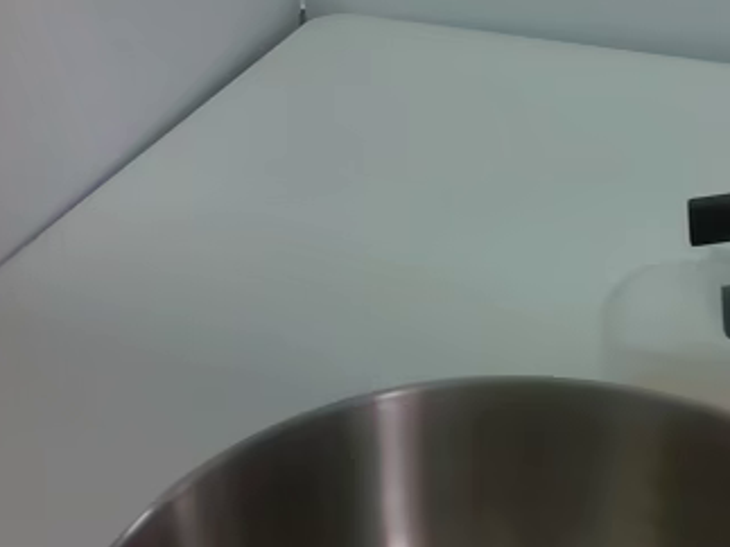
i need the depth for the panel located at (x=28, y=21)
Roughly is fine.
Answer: around 601 millimetres
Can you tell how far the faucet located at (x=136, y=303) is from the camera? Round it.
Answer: I don't see a faucet.
